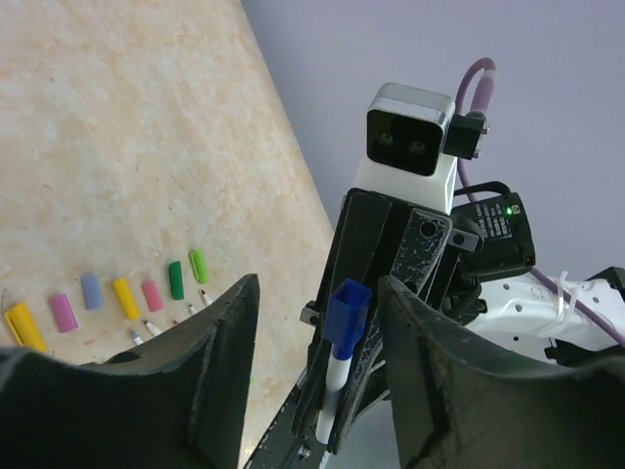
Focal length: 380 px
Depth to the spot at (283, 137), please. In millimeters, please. 745 millimeters
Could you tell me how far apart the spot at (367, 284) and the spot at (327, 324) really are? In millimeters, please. 51 millimeters
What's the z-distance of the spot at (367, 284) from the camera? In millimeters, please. 198 millimeters
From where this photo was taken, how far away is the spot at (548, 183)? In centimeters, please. 70.9 centimeters
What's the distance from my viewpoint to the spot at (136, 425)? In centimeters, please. 5.5 centimeters
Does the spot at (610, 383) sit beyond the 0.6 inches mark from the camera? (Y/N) Y
